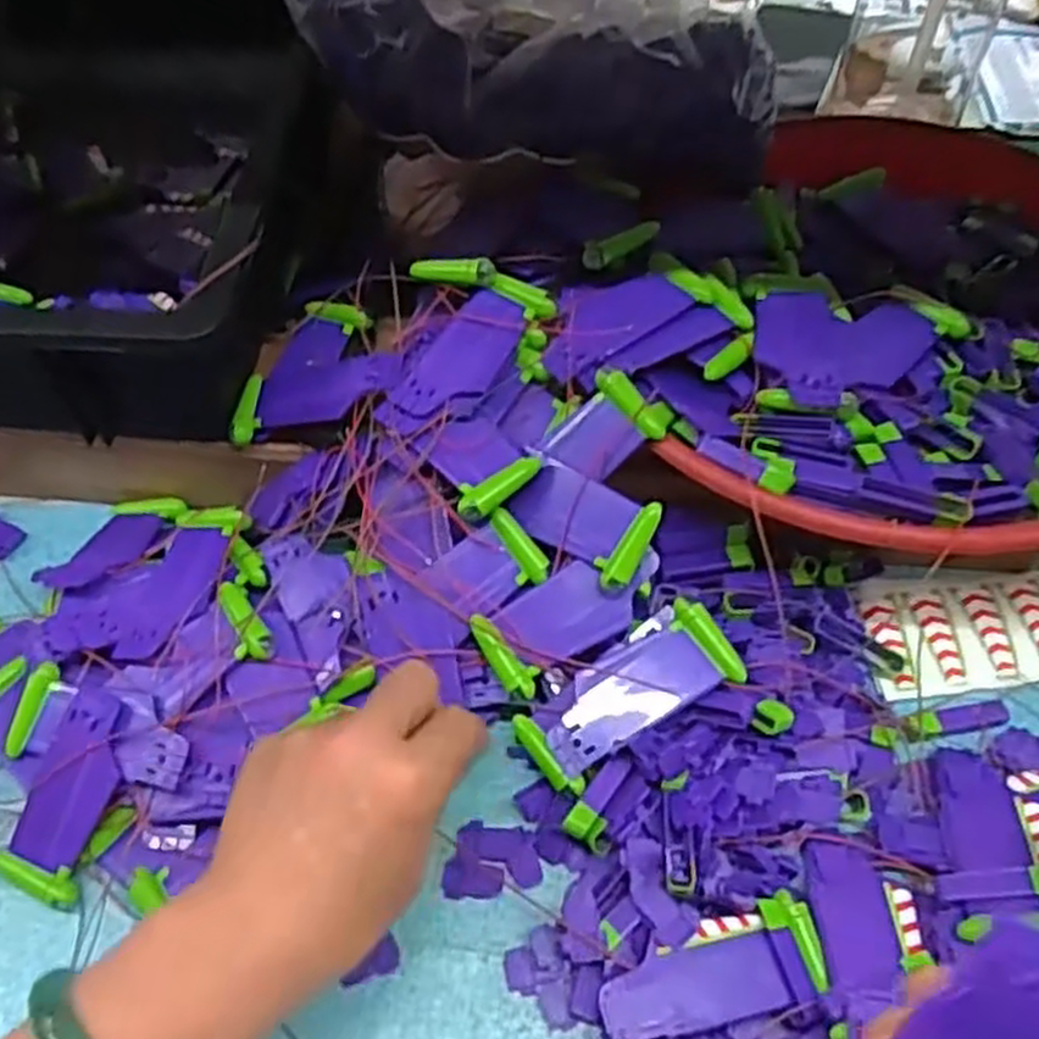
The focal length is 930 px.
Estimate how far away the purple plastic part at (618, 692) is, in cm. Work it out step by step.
Edges: (548, 745), (701, 647)
True size ≈ 7.9 cm
Size in pixels = sqrt((701 - 548)^2 + (745 - 647)^2) = 182 px
Distance from the camera = focal length * true size / size in pixels = 930 * 7.9 / 182 = 40.4 cm
